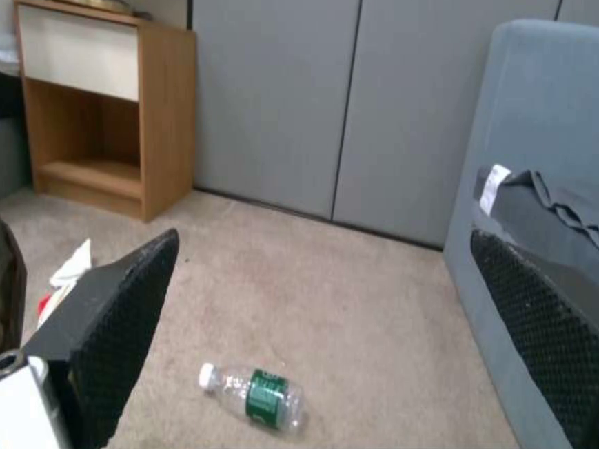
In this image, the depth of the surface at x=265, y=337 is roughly 69 cm.
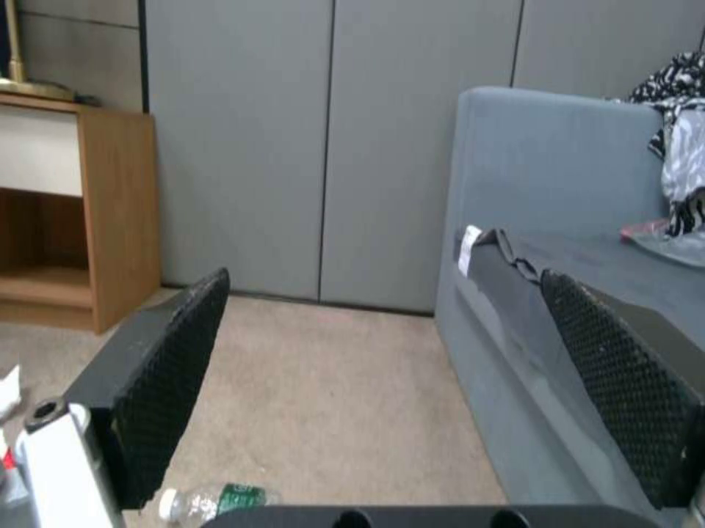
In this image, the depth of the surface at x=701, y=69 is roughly 95 cm.
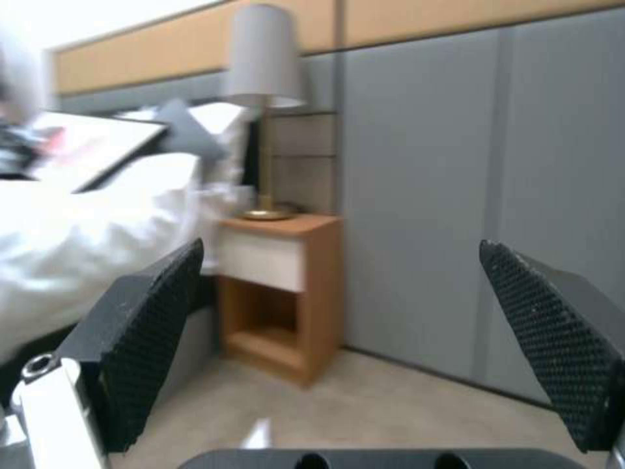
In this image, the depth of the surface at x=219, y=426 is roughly 96 cm.
